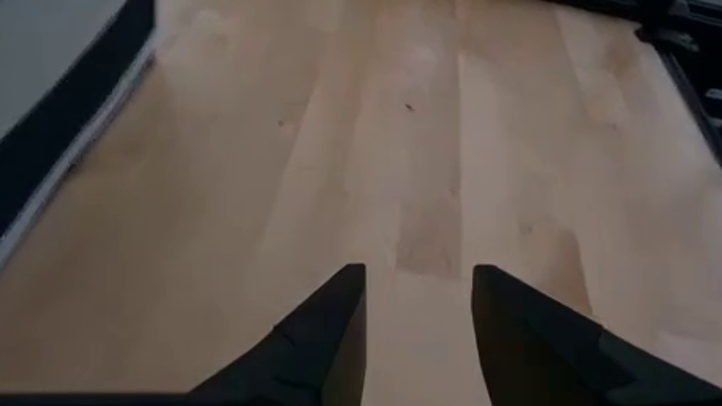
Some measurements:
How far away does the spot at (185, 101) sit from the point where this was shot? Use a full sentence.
The spot at (185, 101) lies at roughly 396 millimeters from the camera.
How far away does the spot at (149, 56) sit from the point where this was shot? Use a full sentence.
The spot at (149, 56) lies at roughly 417 millimeters from the camera.
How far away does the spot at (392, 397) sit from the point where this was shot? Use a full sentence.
The spot at (392, 397) lies at roughly 259 millimeters from the camera.
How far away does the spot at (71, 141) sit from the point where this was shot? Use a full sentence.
The spot at (71, 141) lies at roughly 313 millimeters from the camera.
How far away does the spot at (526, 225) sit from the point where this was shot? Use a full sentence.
The spot at (526, 225) lies at roughly 359 millimeters from the camera.
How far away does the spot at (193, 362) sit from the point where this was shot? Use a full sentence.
The spot at (193, 362) lies at roughly 256 millimeters from the camera.
